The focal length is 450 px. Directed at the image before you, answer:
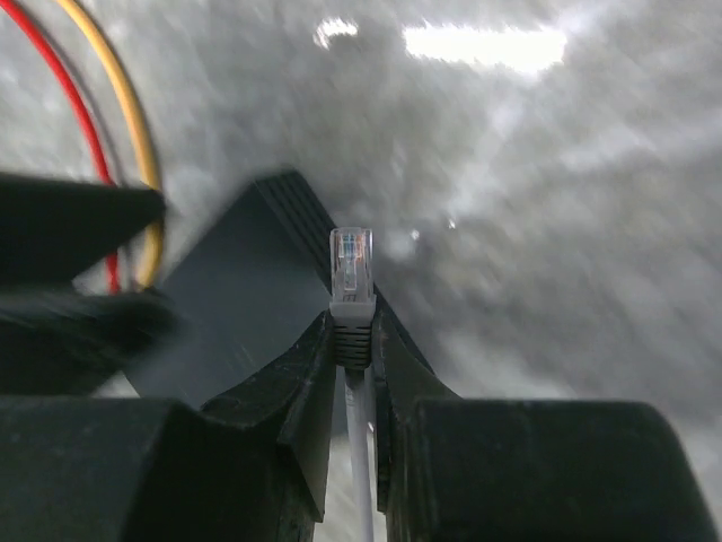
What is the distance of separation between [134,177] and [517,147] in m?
0.187

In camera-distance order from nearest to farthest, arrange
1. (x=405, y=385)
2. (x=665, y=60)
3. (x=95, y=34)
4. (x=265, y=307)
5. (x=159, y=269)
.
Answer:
(x=405, y=385) → (x=665, y=60) → (x=265, y=307) → (x=95, y=34) → (x=159, y=269)

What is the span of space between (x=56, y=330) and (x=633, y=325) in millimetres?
147

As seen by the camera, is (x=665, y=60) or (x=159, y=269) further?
(x=159, y=269)

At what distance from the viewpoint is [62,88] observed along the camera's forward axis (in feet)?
0.751

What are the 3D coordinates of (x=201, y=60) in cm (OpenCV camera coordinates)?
(-6.8, -8.4, 17.9)

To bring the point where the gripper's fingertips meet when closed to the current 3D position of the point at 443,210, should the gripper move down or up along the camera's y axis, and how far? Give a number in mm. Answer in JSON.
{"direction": "up", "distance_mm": 38}

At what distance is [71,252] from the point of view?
0.142m

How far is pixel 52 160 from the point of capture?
0.256 m

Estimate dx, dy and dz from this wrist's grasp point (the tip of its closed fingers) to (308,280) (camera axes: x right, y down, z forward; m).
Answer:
(-0.016, -0.014, 0.006)

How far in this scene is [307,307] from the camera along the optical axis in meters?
0.158

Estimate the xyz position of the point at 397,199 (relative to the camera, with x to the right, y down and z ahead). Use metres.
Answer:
(0.010, -0.024, 0.156)

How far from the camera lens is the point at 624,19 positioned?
0.360ft

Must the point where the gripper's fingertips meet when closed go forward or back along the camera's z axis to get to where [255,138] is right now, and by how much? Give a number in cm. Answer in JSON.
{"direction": "forward", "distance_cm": 2.9}

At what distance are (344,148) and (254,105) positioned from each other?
4.4 centimetres

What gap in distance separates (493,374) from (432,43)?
0.112 meters

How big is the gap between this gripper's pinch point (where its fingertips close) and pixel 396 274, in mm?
28

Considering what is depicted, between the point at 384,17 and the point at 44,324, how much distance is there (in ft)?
0.407

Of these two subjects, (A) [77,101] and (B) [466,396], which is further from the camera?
(A) [77,101]

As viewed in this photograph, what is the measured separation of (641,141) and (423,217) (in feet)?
0.219

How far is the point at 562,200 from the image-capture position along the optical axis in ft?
0.428

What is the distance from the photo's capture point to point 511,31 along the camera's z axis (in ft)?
0.402

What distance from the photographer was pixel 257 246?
16.1 centimetres

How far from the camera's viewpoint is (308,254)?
0.501 ft

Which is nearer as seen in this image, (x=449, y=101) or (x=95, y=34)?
(x=449, y=101)

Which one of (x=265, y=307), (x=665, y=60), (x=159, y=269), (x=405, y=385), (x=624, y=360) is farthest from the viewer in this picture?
(x=159, y=269)

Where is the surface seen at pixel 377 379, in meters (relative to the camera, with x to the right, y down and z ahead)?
(0.002, 0.023, 0.091)
